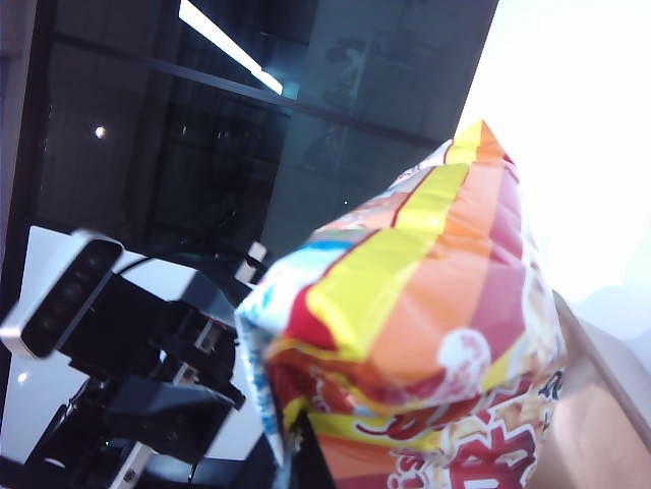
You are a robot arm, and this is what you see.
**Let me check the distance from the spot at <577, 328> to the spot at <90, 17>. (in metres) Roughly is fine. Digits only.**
3.25

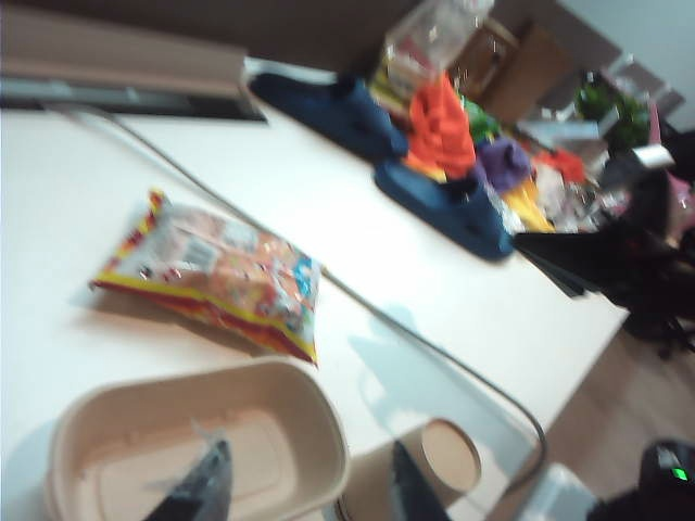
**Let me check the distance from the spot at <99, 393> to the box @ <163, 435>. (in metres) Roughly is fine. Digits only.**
0.07

